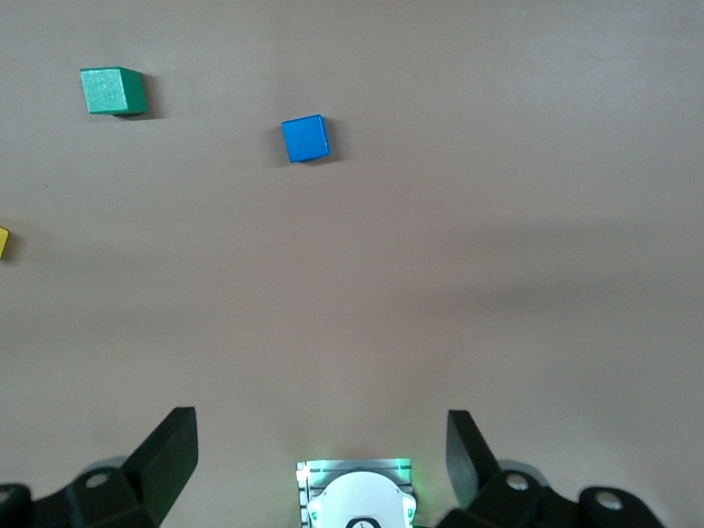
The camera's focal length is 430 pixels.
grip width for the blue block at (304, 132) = 0.052 m
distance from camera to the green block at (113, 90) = 0.497 m
